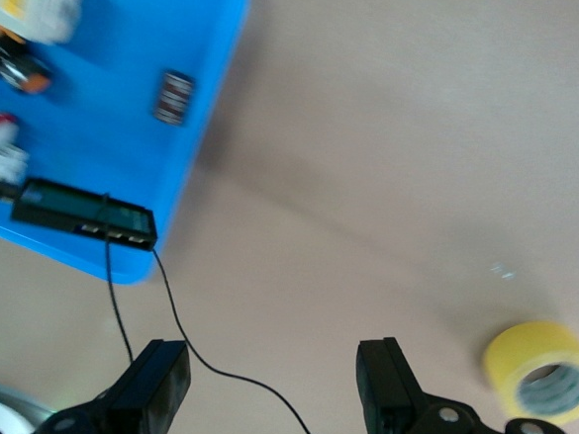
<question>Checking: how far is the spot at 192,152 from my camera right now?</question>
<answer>About 349 millimeters.</answer>
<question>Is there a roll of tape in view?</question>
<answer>Yes, there is a roll of tape at the right edge.</answer>
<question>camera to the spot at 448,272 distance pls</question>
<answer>Its depth is about 411 millimeters.</answer>
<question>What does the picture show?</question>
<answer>A blue tray holding several small items sits on a beige surface, with a roll of yellow tape at the right, dark cables, and black gripper fingers at the bottom edge.</answer>
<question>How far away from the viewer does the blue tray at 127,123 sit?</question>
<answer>Depth: 370 millimeters.</answer>
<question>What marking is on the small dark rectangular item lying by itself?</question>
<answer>Light stripes or lines.</answer>
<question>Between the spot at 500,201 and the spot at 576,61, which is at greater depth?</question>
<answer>the spot at 500,201</answer>
